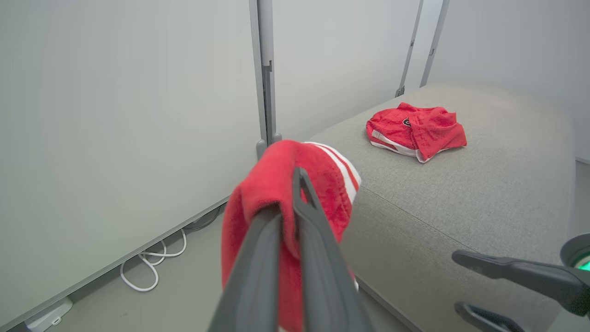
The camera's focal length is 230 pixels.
the red cloth at pixel 416,132 width ... 7 inches
straight-line distance the red cloth at pixel 416,132 to the large grey fabric-upholstered seat cushion at pixel 482,201 ... 7 inches
